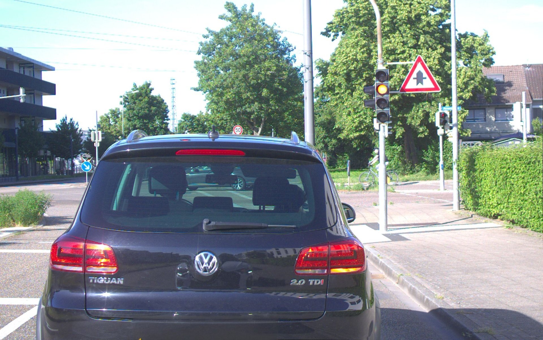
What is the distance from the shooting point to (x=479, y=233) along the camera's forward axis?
1824 centimetres

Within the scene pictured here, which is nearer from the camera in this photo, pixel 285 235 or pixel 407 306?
pixel 285 235

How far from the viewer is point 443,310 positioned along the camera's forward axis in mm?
9455

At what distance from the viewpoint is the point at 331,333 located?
15.3ft

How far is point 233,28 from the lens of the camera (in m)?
69.2

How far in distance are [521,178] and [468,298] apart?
913cm

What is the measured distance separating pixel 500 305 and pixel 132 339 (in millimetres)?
5655

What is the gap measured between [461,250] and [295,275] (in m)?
10.6

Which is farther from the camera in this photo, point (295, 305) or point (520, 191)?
point (520, 191)

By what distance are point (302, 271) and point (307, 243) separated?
0.66ft

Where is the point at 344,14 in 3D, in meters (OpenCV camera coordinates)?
(3.89, -7.86, 50.52)

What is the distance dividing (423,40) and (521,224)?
31239 mm

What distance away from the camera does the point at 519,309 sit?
916 centimetres

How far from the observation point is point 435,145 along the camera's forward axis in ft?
174

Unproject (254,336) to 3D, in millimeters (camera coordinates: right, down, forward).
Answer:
(-73, 824, 4733)

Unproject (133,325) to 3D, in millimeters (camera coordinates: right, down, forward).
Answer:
(-646, 745, 4583)

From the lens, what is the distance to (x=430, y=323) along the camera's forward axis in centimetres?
937

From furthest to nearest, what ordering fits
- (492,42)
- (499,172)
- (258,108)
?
(258,108) > (492,42) > (499,172)

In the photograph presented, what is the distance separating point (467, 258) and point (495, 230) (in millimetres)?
5244

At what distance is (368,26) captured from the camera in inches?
1984

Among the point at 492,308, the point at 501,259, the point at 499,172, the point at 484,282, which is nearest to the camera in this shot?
the point at 492,308

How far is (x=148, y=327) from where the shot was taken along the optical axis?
4.59 m

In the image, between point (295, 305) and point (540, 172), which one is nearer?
point (295, 305)
